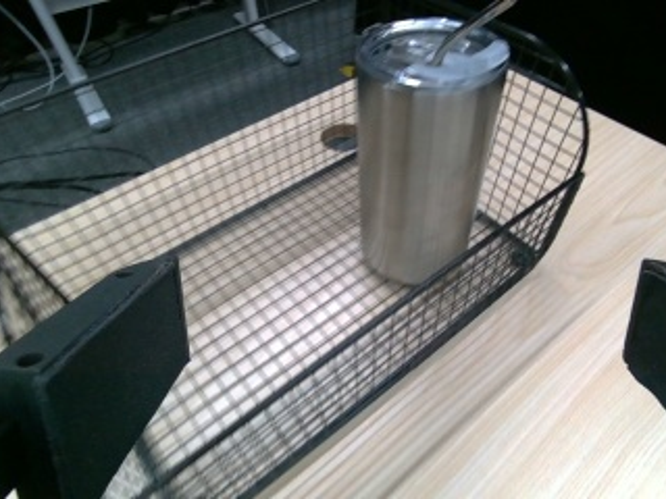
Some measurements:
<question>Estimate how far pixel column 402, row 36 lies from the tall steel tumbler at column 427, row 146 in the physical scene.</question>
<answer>approximately 2.7 in</answer>
